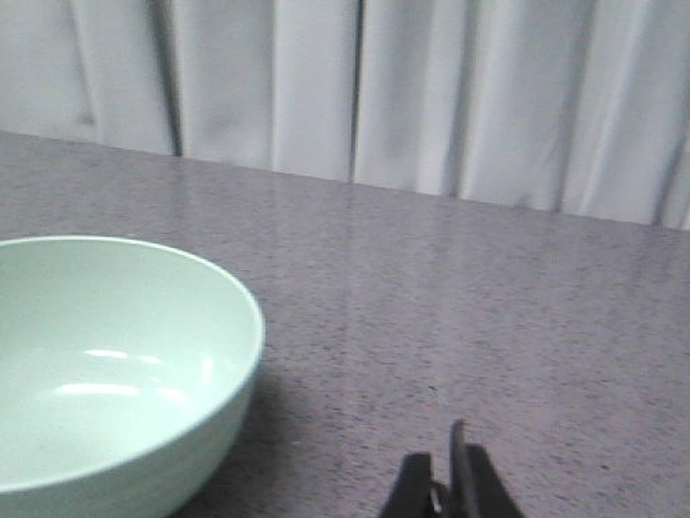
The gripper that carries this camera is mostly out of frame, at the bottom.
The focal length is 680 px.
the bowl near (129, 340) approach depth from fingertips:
28.6 cm
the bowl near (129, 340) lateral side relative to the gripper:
Left
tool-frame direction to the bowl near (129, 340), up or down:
Down
